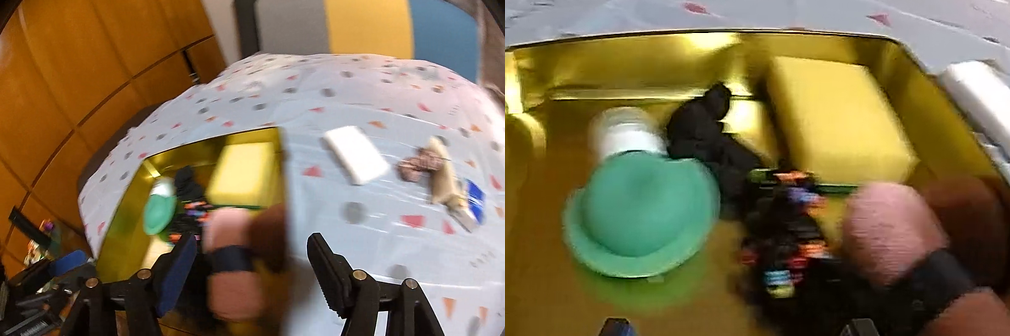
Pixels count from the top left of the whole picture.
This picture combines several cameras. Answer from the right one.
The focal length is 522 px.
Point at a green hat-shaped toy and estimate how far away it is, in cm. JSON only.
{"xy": [639, 215], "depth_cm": 23.6}
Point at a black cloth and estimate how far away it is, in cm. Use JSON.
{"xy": [703, 130], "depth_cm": 27.7}
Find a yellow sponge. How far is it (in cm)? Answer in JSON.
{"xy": [839, 118], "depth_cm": 30.4}
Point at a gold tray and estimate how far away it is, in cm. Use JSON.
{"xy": [513, 278], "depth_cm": 23.9}
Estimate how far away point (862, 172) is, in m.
0.288
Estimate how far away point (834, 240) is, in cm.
27.1
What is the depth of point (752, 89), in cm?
35.7
